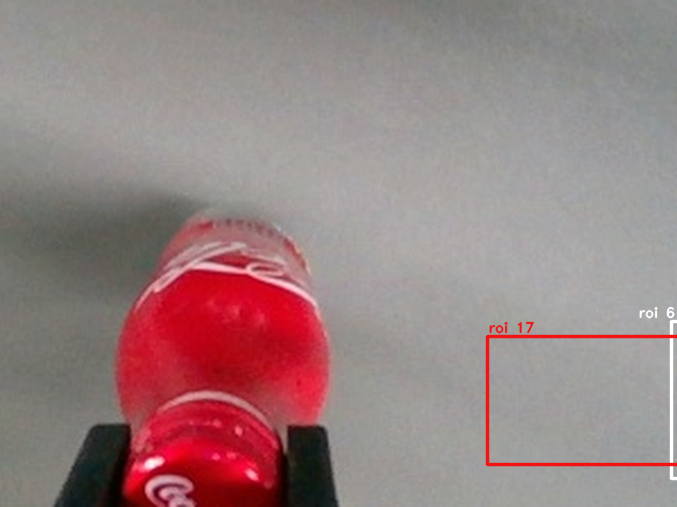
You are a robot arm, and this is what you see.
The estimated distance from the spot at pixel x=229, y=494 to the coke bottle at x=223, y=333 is 5 cm.
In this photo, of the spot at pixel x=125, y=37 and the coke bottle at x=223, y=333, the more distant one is the spot at pixel x=125, y=37.
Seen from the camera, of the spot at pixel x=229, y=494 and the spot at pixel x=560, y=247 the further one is the spot at pixel x=560, y=247.
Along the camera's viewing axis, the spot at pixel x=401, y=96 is 40 cm out.
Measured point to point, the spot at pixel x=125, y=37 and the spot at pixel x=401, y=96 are 13 cm apart.
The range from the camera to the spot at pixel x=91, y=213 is 40 cm.
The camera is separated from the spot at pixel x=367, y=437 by 44 cm.
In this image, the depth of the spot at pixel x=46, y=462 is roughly 42 cm.
